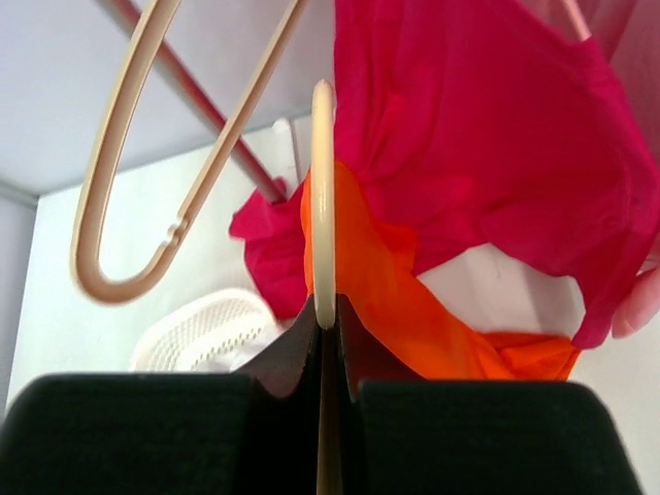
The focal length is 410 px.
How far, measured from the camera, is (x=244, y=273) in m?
0.66

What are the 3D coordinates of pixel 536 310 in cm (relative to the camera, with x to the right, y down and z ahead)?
(25.6, 7.7, 50.7)

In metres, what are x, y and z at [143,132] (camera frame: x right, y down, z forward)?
(-0.341, -0.210, 0.715)

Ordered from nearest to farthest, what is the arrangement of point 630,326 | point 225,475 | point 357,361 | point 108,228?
1. point 225,475
2. point 357,361
3. point 630,326
4. point 108,228

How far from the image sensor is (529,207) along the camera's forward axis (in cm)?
39.4

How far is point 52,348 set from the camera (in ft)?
2.42

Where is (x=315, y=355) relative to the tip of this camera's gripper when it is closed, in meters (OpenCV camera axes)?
(-0.003, 0.006, -0.061)

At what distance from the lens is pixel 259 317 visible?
0.61 m

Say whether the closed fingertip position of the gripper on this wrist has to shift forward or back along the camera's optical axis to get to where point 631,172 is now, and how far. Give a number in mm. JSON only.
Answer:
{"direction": "forward", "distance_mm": 96}

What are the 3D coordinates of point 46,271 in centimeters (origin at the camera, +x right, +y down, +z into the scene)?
(-57.6, 4.3, 79.8)

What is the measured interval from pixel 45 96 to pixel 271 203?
0.40m

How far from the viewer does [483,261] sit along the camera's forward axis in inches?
21.42

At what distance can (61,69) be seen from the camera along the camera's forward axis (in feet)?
1.86

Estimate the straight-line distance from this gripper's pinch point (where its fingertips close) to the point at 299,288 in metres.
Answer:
0.44

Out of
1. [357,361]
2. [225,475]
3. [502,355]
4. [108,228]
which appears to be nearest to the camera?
[225,475]

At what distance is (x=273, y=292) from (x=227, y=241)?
0.470 feet

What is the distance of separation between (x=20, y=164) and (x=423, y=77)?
2.529ft

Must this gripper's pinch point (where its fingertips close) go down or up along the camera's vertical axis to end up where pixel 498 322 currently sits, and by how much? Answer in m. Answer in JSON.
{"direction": "down", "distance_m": 0.076}

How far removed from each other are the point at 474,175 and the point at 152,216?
1.910 ft

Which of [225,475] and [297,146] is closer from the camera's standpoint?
[225,475]

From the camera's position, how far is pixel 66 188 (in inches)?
33.55

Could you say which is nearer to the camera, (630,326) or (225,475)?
(225,475)

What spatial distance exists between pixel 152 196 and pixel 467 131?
1.980 feet

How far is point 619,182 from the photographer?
0.26m

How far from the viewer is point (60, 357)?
0.73m

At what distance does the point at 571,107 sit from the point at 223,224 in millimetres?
560

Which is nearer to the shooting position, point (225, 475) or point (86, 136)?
point (225, 475)
